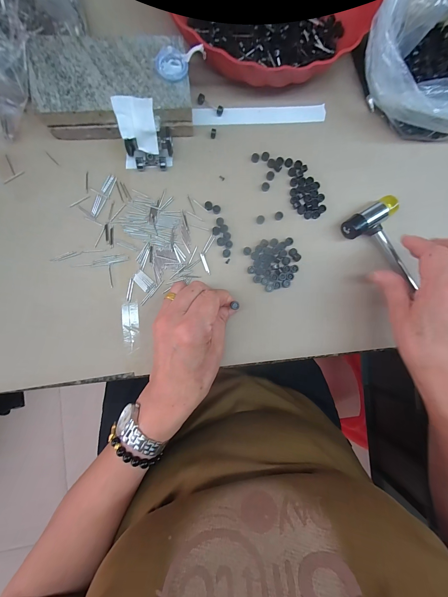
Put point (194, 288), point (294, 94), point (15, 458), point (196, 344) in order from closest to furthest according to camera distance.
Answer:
point (196, 344)
point (194, 288)
point (294, 94)
point (15, 458)

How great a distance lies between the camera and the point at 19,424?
1029mm

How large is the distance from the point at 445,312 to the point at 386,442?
0.427m

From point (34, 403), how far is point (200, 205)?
4.067 ft

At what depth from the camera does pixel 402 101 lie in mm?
260

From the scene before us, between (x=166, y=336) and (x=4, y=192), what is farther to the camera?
(x=4, y=192)

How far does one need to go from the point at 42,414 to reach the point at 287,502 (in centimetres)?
130.5

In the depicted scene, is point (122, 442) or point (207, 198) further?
point (207, 198)

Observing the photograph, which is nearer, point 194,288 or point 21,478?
point 194,288

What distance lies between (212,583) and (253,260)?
257 mm

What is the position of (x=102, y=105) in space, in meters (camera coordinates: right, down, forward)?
(-0.118, -0.188, 0.239)

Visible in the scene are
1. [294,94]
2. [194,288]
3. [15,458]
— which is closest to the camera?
[194,288]

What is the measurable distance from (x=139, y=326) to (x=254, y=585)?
217 mm

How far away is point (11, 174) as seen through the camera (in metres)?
0.261

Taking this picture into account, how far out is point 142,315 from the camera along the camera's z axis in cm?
26.8

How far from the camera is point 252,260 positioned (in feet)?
0.919

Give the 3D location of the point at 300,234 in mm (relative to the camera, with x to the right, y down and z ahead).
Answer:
(89, -75, 288)

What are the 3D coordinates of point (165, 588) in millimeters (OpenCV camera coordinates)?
(-35, 176, 150)

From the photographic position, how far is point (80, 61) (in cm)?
23.9

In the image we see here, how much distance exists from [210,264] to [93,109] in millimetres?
186

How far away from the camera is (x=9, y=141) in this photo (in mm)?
258

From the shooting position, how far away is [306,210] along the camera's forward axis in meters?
0.289

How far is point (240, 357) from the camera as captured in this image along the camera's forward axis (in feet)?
0.906
